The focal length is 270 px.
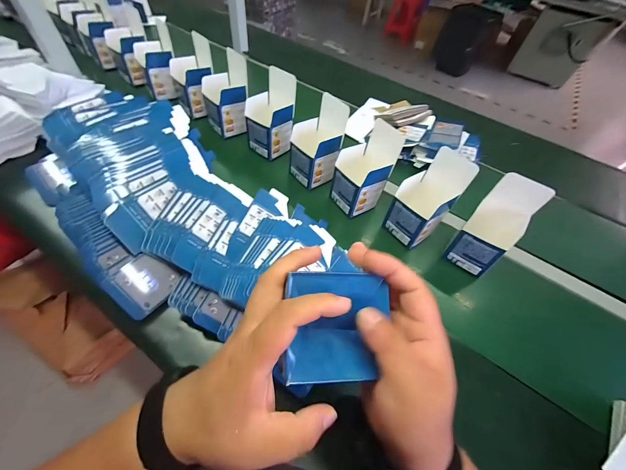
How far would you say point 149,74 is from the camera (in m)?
0.75

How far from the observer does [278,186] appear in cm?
71.8

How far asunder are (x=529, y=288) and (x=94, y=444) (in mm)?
706

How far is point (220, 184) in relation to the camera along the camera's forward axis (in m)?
0.51

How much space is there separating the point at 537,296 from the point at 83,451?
2.336 feet

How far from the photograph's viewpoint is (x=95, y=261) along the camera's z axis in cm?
41.8

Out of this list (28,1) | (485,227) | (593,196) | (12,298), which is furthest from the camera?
(12,298)

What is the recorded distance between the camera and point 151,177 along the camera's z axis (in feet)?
1.52

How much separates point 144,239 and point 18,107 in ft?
1.68

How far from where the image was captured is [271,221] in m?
0.48

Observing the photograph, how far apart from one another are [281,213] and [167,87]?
0.60 meters

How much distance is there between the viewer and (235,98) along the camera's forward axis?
2.154ft

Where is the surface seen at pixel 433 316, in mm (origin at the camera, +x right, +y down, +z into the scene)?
(91, 61, 201)

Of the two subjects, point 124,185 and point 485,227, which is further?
point 485,227

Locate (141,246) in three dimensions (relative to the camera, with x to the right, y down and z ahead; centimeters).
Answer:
(-27.5, 1.7, 42.8)

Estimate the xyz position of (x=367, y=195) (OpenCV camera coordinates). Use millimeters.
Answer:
(114, -83, 568)

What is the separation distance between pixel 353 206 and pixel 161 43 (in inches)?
29.43

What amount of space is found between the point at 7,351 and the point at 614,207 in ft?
6.81

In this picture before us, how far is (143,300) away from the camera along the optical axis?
41.6 centimetres

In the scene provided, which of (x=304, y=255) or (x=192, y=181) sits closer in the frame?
(x=304, y=255)

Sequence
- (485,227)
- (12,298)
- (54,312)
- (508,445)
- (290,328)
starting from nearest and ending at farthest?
(290,328) → (508,445) → (485,227) → (54,312) → (12,298)

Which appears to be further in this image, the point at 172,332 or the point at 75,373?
the point at 75,373

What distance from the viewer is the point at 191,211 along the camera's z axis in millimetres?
458
